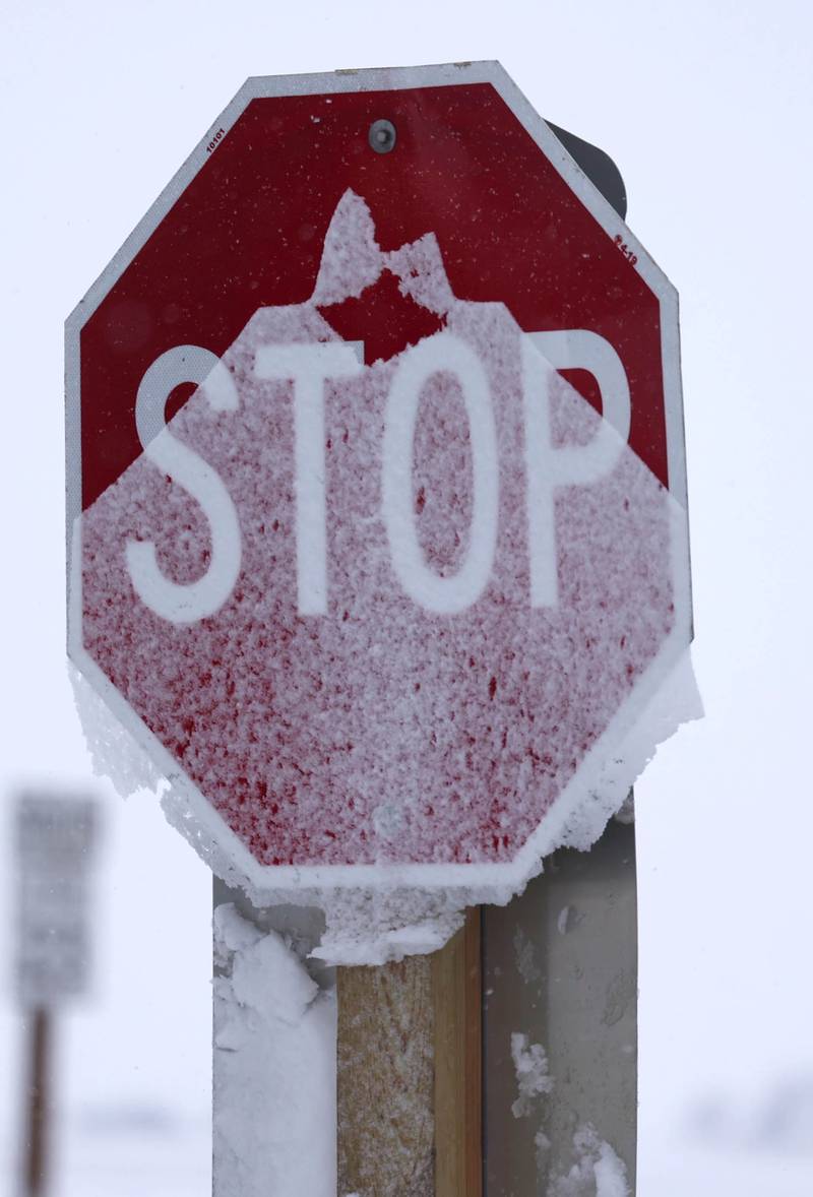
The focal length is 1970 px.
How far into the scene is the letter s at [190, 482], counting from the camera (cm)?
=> 179.3cm.
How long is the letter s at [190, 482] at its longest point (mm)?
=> 252mm.
